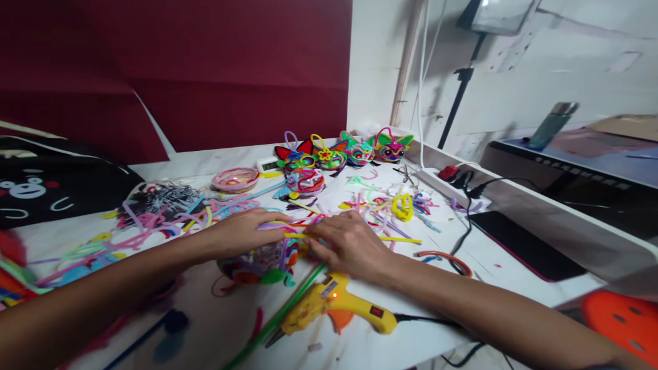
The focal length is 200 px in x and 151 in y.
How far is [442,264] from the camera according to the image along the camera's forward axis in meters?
0.32

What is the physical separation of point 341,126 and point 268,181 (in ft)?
1.08

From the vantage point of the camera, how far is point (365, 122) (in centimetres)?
64.8

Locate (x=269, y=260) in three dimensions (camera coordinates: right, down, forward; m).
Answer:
(-0.074, 0.126, 0.262)

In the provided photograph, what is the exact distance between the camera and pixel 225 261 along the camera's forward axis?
0.26 metres

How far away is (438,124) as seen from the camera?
73.0 cm

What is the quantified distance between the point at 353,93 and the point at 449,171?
41.0cm

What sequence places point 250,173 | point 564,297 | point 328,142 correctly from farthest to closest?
point 328,142
point 250,173
point 564,297

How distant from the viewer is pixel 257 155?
0.57m

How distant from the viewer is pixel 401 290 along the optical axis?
0.22 metres

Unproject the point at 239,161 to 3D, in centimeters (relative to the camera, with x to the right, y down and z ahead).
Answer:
(-26.1, -9.2, 57.7)

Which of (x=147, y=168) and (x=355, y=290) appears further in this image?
(x=147, y=168)

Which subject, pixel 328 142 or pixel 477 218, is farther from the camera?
pixel 328 142

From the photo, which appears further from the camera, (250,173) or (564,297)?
(250,173)

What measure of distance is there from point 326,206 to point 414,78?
57.2 centimetres

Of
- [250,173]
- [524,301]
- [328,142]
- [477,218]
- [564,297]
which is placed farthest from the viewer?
[328,142]

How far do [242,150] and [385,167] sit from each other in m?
0.42

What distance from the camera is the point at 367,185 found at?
511mm

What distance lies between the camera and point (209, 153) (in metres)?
0.55

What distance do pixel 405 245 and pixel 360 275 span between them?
0.16m

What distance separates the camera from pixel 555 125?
0.67m

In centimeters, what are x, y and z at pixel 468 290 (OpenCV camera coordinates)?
(14.9, 14.9, 21.4)

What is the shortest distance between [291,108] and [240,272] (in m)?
0.50
